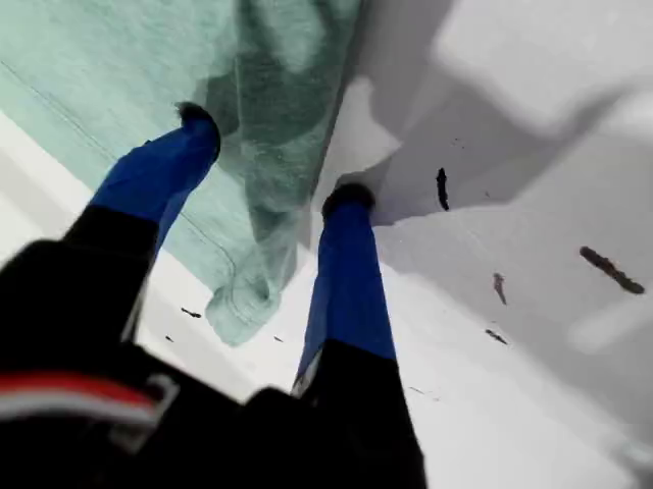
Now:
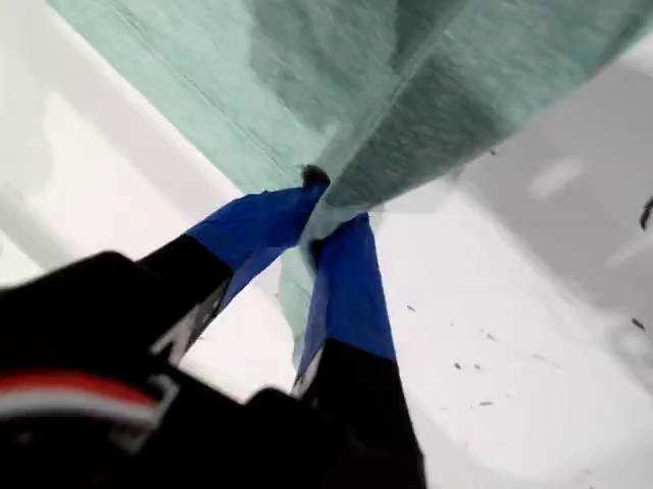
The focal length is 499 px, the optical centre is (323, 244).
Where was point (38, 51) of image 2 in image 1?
out of view
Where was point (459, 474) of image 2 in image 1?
out of view
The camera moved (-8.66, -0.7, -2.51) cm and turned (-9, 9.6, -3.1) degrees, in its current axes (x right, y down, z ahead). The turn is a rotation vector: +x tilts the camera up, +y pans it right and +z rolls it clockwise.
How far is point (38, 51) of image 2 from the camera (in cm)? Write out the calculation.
Same point in image 1: out of view, so can't triangulate
Depth ≈ 25.6 cm
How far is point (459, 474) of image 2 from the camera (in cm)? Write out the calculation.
Same point in image 1: out of view, so can't triangulate
Depth ≈ 30.6 cm
